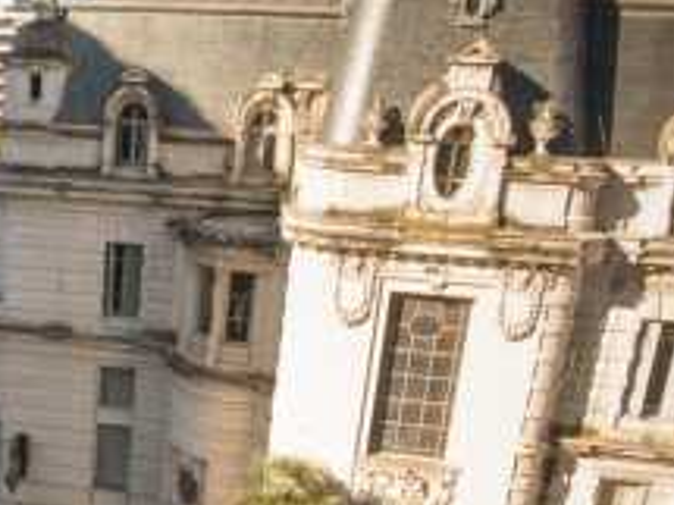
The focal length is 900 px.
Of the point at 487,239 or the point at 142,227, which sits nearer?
the point at 487,239

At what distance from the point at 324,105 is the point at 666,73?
9.80 m

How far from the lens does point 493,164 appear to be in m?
27.3

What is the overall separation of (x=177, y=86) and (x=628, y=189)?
15047 millimetres

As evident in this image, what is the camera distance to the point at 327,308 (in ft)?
91.4

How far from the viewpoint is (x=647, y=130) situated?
30781 millimetres

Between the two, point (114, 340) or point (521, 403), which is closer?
point (521, 403)

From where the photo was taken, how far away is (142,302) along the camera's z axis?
3376 centimetres

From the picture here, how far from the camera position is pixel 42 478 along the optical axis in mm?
35163

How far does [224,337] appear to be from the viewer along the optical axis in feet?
103

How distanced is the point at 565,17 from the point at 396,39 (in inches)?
184

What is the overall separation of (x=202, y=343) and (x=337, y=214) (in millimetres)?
7515

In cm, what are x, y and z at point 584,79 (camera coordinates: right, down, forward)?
(672, -487, 3067)

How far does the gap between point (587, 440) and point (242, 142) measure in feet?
48.3

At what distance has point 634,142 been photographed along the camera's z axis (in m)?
30.6

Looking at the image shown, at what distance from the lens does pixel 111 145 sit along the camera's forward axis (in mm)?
32883

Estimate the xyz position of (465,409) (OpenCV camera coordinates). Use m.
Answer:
(3.51, 4.70, 28.35)

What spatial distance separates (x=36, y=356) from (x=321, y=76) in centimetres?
1493

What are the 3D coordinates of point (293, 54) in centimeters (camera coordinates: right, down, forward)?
(-188, -701, 3442)

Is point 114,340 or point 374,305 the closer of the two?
point 374,305

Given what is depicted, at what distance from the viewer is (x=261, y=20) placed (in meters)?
34.4
